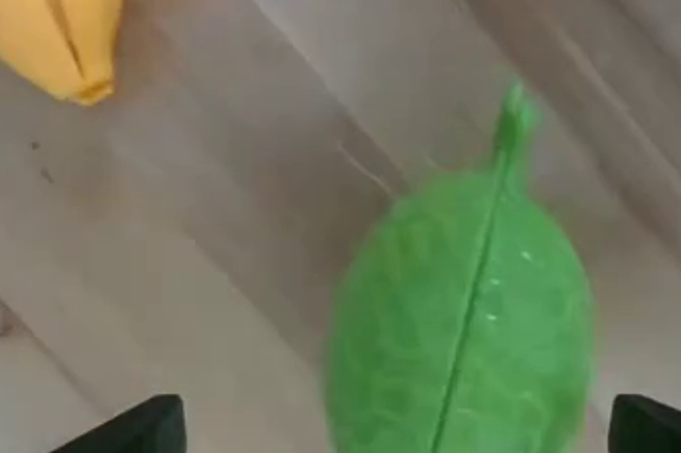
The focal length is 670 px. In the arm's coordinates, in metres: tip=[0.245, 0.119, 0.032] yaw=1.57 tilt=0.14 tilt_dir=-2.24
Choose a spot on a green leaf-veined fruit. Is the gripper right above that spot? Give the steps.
Green leaf-veined fruit: at (460, 362)
Where the gripper would land: (419, 420)
Offset right in the picture: about 0.006 m
Offset up in the picture: about 0.010 m
Picture right, in the arm's axes = (cos(yaw), sin(yaw)) = (cos(1.57), sin(1.57)) = (0.001, 1.000)
Picture up, in the arm's axes = (-sin(yaw), cos(yaw)) = (-1.000, 0.001)
Move = offset right * picture right + offset up * picture up = 0.006 * (0.001, 1.000) + 0.010 * (-1.000, 0.001) = (-0.010, 0.006) m
Goal = tip + move = (0.245, 0.119) + (-0.010, 0.006) = (0.235, 0.125) m
Distance to move = sqrt((-0.010)^2 + 0.006^2) = 0.012 m
Lined up (within 0.02 m)? 0.012 < 0.02, so yes
